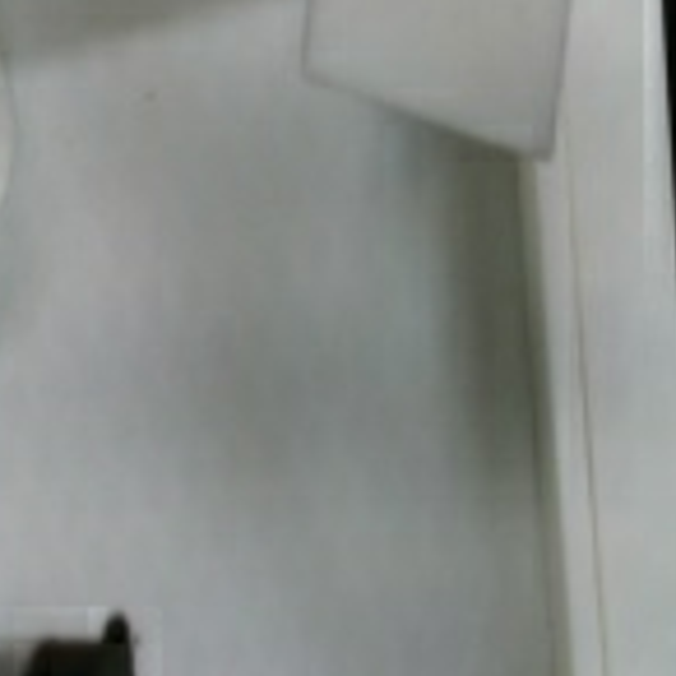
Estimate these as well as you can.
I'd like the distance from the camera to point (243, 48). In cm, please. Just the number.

17.1

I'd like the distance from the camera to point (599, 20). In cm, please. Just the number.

13.9

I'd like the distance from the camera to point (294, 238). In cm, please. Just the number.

17.5

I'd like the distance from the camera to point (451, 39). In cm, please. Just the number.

8.7

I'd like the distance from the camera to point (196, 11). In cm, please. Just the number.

17.1

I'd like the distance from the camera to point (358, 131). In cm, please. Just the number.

17.1

